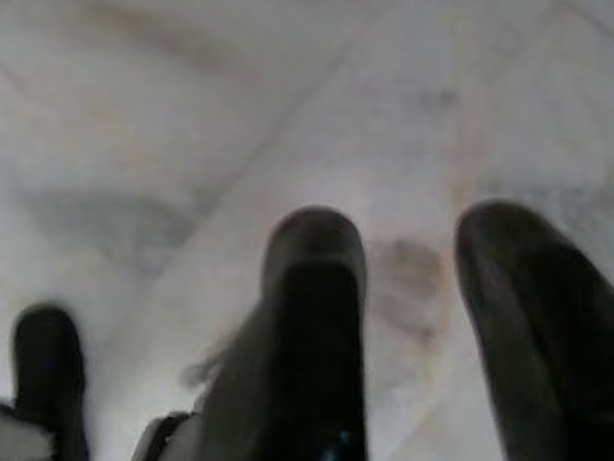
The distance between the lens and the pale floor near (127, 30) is 66 cm.
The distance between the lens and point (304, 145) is 65 cm.
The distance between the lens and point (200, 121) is 66 cm.
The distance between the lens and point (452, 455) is 65 cm.
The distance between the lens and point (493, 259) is 8 cm.
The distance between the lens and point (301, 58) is 65 cm.
